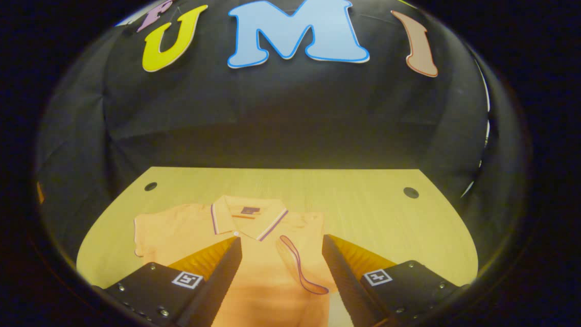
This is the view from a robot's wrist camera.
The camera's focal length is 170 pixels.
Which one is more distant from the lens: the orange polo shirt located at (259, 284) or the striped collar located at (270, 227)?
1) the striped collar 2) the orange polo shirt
1) the striped collar
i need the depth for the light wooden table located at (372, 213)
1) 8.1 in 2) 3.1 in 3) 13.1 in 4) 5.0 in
3) 13.1 in
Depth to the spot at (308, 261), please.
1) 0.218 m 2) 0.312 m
1) 0.218 m
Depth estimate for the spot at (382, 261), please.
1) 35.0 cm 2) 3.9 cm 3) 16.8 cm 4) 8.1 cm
4) 8.1 cm
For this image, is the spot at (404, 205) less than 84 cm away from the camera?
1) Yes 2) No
1) Yes
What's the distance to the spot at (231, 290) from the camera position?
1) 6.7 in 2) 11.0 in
1) 6.7 in
